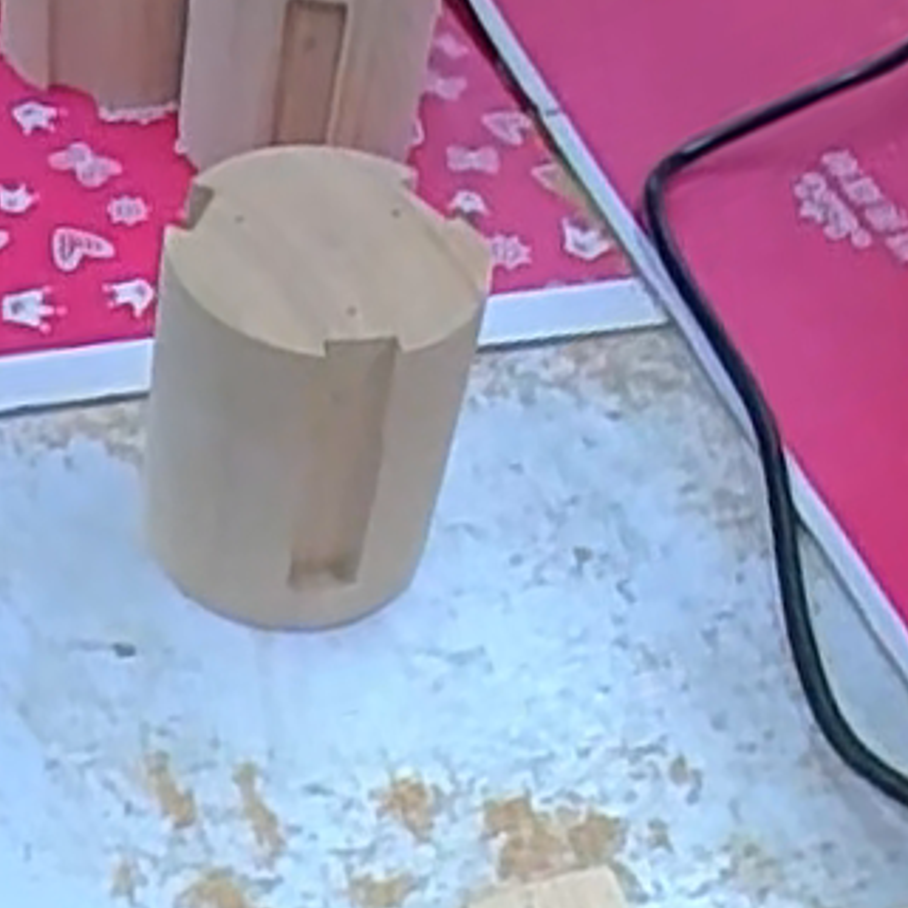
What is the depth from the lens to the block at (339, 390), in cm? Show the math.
Edge pixels: (318, 145), (318, 629)
Physical size across the line of sight ~ 12.5 cm
Size in pixels = 629 - 145 = 484 px
Focal length ~ 1810 px
Depth = focal length * physical size / size in pixels = 1810 * 12.5 / 484 = 46.7 cm
